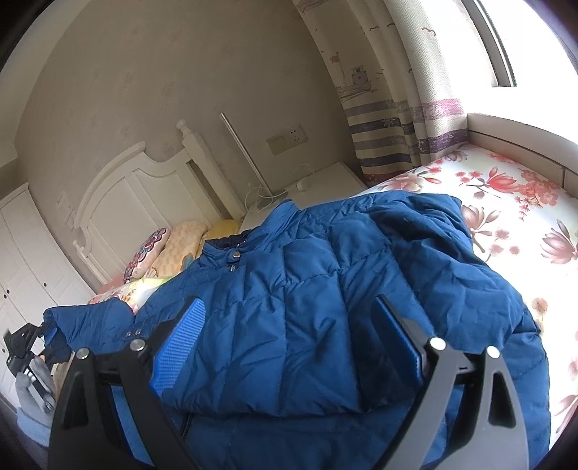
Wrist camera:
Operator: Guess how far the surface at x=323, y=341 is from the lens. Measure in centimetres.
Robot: 14.3 centimetres.
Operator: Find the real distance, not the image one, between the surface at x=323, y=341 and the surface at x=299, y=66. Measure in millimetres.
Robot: 1050 millimetres.
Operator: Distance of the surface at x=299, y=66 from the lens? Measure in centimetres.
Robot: 77.5 centimetres.
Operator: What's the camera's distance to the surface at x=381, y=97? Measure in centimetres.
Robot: 55.8 centimetres.
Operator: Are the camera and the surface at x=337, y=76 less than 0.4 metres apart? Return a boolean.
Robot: False
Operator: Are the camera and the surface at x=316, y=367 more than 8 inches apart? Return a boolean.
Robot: False
